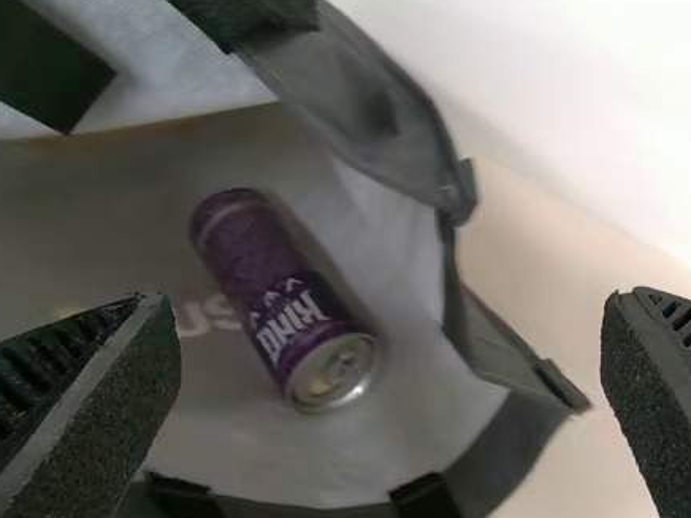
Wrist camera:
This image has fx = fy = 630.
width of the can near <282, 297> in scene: 51 mm
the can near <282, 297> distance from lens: 332 mm
